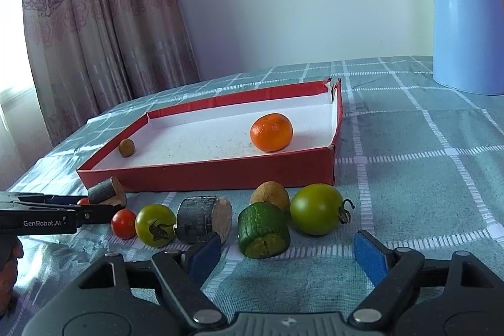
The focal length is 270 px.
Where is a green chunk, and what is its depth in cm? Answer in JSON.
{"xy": [263, 231], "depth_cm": 16.0}
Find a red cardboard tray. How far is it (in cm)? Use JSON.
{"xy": [191, 146], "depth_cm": 33.8}
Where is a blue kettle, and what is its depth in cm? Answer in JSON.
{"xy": [471, 44], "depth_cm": 32.4}
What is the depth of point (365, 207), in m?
0.194
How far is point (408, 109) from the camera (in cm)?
32.8
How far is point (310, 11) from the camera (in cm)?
101.5
